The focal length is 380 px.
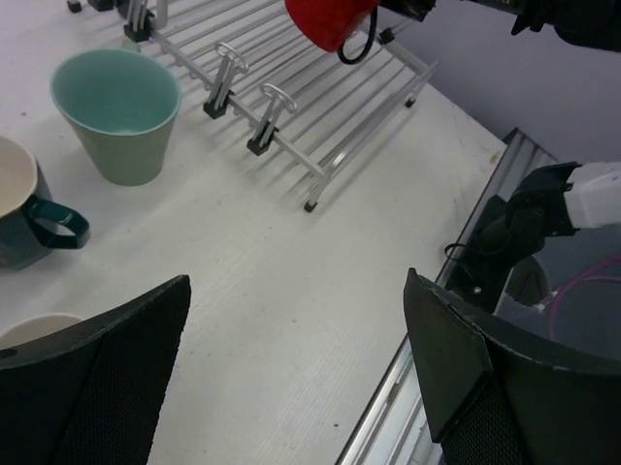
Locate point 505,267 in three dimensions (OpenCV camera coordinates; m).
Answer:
(0.255, 0.044, 0.508)

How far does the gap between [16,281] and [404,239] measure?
16.96 inches

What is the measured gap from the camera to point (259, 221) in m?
0.453

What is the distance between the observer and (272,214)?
46.3 cm

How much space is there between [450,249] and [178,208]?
365mm

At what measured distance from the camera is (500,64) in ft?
2.144

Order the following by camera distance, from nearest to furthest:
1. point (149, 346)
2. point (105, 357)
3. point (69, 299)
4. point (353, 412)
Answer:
point (105, 357) < point (149, 346) < point (69, 299) < point (353, 412)

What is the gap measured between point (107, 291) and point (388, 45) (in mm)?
585

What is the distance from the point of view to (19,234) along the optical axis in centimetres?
29.2

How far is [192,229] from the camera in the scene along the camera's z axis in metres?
0.421

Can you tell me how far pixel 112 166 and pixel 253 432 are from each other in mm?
294

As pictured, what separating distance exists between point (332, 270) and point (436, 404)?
348mm

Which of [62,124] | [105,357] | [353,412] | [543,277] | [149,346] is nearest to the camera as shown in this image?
[105,357]

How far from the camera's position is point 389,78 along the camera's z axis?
656 mm

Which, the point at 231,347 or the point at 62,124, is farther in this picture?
the point at 62,124

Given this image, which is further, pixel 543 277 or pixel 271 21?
pixel 271 21

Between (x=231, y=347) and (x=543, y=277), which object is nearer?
(x=231, y=347)

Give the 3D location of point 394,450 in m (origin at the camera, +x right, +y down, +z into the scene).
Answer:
(0.080, 0.220, 0.383)

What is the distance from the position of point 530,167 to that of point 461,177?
0.552 feet

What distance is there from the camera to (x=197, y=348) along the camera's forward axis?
0.369 meters

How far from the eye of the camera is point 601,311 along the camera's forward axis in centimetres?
56.7

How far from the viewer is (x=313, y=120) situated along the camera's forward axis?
554mm

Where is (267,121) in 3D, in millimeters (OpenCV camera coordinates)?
(-55, -127, 420)
